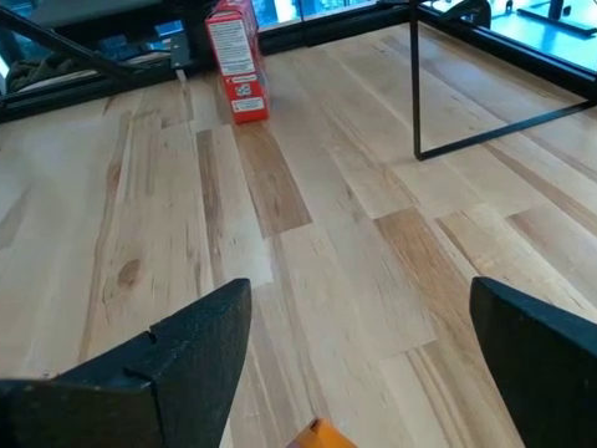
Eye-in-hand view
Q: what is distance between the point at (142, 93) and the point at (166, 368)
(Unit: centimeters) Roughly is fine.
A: 67cm
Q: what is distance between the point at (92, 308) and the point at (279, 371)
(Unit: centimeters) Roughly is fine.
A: 16cm
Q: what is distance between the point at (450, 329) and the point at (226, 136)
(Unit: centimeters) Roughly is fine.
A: 35cm
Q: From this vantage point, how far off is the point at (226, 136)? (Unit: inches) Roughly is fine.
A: 19in
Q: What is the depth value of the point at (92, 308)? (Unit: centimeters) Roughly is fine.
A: 31cm
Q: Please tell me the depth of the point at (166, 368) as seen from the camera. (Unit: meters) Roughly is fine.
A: 0.06m
